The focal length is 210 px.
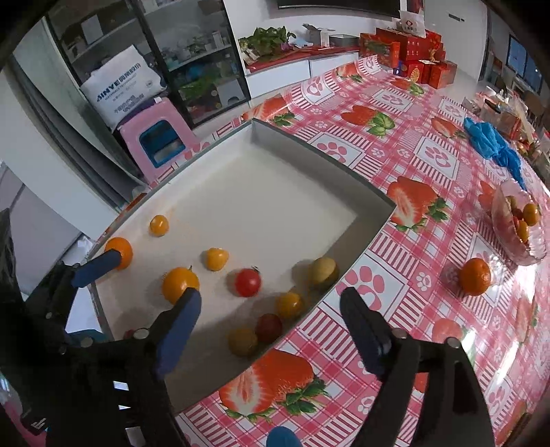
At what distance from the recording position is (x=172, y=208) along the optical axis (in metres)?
0.24

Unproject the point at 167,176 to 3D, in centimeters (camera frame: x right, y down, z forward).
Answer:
(-12.6, -7.2, 23.4)

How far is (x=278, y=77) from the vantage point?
122.5 centimetres

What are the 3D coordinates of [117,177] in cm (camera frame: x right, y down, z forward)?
(-77.0, -29.1, 83.9)

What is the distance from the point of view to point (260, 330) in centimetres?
15.4

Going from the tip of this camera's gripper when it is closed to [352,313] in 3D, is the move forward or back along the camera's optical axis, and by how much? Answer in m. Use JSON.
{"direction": "back", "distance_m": 0.037}

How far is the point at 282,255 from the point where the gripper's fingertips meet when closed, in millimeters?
70

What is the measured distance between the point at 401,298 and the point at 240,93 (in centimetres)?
151.9

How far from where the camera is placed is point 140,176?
3.153 ft

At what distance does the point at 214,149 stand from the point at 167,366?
0.24 m

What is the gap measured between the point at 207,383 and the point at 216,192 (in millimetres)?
208

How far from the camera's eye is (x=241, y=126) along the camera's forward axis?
0.25m

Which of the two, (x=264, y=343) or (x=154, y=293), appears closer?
(x=264, y=343)

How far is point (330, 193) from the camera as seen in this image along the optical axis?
0.22m

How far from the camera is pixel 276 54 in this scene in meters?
1.17

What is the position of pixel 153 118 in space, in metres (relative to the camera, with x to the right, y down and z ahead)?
(-0.533, -0.535, 0.760)

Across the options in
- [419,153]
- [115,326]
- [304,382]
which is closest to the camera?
[304,382]

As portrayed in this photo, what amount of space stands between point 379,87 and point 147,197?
0.49 meters

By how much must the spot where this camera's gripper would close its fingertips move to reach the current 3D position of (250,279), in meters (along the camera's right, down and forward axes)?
(-0.017, 0.002, 0.048)

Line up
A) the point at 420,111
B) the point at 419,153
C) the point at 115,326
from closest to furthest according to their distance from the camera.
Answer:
the point at 115,326 → the point at 419,153 → the point at 420,111

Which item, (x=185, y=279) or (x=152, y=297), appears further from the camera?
(x=152, y=297)

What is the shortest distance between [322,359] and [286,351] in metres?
0.03

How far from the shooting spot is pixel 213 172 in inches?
10.18

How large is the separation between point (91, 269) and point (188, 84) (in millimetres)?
1349

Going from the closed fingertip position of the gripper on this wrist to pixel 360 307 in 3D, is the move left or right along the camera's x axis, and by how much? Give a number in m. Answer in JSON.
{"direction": "right", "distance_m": 0.041}

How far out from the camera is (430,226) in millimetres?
185

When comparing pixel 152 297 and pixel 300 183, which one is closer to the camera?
pixel 152 297
